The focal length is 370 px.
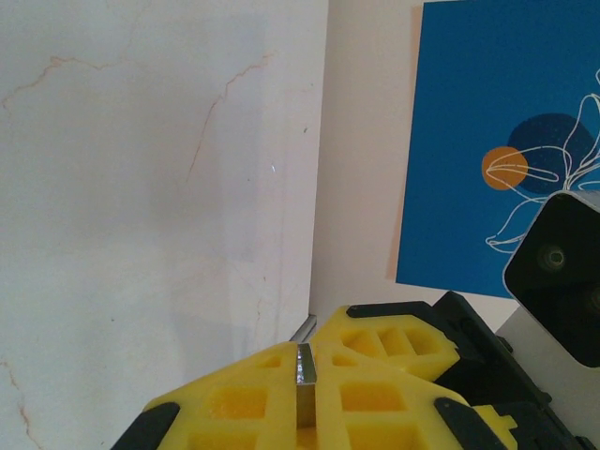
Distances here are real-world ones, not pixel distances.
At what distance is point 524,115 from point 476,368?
0.493 metres

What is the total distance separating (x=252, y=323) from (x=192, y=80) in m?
0.232

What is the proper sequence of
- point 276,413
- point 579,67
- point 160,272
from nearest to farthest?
point 276,413 < point 160,272 < point 579,67

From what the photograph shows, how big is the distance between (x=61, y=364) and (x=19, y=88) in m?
0.116

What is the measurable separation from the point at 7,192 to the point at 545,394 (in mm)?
204

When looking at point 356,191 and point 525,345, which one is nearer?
point 525,345

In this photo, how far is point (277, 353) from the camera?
84 mm

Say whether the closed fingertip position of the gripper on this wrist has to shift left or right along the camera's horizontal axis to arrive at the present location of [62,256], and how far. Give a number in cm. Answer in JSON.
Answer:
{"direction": "left", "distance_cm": 10.5}

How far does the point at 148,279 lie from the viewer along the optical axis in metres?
0.213

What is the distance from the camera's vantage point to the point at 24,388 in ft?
0.487

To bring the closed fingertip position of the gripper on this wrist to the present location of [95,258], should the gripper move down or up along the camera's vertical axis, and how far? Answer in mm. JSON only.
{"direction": "up", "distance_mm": 19}

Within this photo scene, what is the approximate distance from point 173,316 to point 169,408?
19.0cm

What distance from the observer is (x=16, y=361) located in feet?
0.473

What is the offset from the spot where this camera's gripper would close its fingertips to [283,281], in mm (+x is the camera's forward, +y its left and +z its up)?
(348, 22, -34)

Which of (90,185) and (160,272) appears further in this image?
(160,272)

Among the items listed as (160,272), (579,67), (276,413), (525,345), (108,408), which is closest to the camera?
(276,413)

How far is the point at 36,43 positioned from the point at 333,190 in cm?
48.2

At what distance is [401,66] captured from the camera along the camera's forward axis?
543 mm

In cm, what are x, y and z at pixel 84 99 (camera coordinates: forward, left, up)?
(16.1, 9.5, 5.5)

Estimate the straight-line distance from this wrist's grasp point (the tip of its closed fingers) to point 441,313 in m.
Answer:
0.081

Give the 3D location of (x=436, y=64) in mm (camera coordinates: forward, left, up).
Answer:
(529, -197, 232)

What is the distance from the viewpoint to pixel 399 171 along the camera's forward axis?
563mm

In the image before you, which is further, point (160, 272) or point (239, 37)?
point (239, 37)

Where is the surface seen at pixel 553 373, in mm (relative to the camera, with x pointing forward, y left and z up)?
(127, -88, -52)

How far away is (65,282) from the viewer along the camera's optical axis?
0.528 feet

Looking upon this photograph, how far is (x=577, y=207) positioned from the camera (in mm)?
110

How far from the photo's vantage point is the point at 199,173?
251mm
